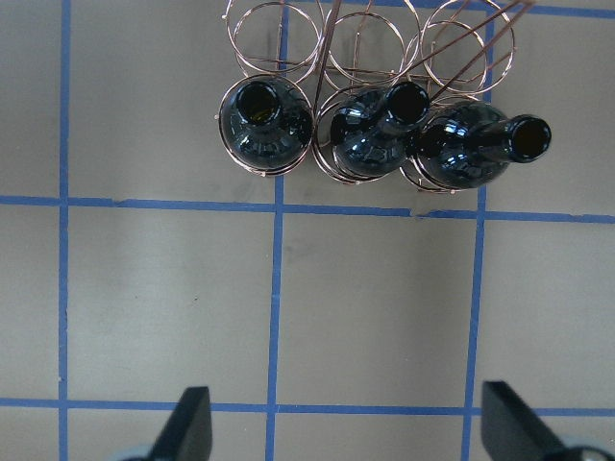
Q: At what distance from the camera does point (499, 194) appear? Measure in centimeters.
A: Roughly 52.4 centimetres.
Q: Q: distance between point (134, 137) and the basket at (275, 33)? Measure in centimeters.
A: 19.9 centimetres
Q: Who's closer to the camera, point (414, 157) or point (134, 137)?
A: Pretty sure it's point (414, 157).
